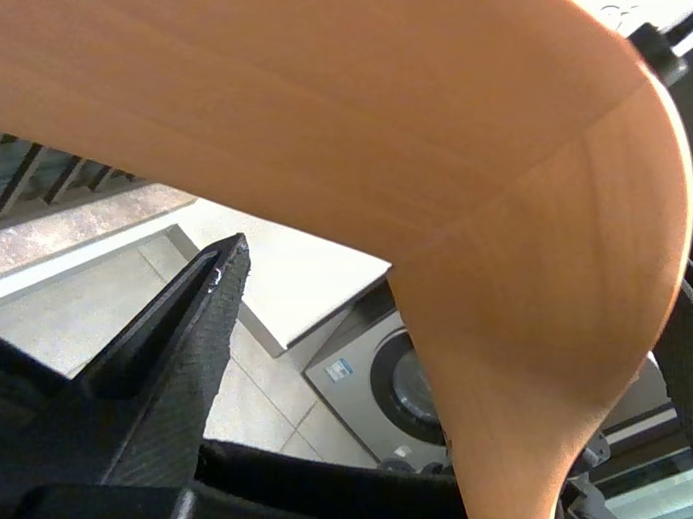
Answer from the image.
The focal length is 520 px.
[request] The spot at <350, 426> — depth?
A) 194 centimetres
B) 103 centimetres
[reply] A)
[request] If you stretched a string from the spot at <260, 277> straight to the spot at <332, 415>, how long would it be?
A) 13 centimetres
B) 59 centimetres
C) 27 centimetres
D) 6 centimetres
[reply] B)
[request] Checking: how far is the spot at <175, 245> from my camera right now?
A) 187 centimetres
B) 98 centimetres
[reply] A)
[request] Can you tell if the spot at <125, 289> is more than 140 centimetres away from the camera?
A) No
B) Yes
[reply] B)
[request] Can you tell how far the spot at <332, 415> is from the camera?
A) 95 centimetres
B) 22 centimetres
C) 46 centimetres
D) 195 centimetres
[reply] D)
